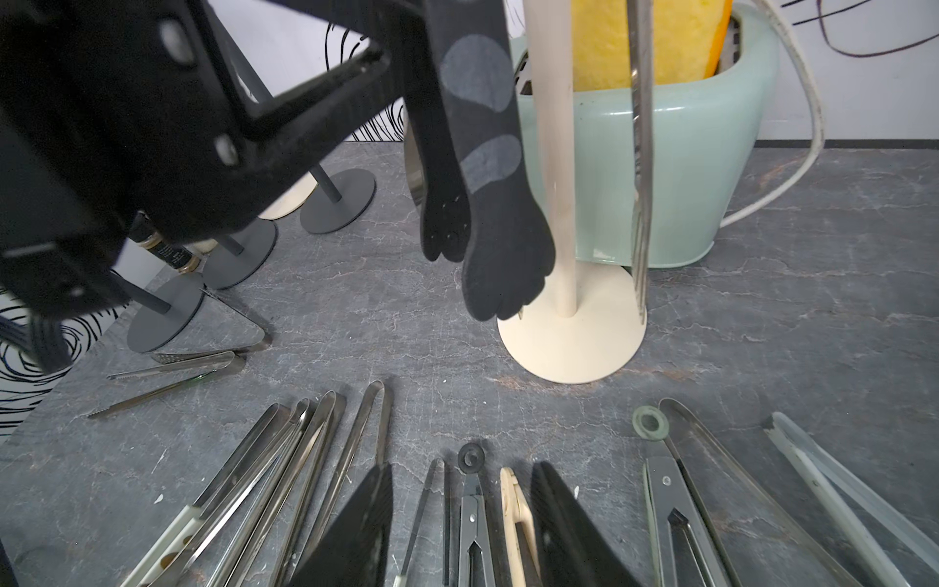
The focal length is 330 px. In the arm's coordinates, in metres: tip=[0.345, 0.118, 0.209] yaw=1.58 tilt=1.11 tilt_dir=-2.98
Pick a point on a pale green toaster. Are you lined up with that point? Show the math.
Pale green toaster: pixel (675, 169)
Going straight down, the gripper lands at: (534, 523)
Offset right in the image ≈ 0.134 m
Offset up in the image ≈ 0.188 m
Image right, in the arm's axes = (cos(yaw), sin(yaw)) = (cos(1.58), sin(1.58)) = (-0.009, 1.000)
Image up, in the arm's axes = (-sin(yaw), cos(yaw)) = (-1.000, -0.009)
Move = offset right · image right + offset up · image up = 0.134 · (-0.009, 1.000) + 0.188 · (-1.000, -0.009) = (-0.189, 0.132) m
New position = tip + move = (0.345, 0.118) + (-0.189, 0.132) = (0.156, 0.250) m
Length of the move = √((-0.189)² + 0.132²) = 0.231 m
Lined up (within 0.02 m)? 0.231 ≥ 0.02, so no
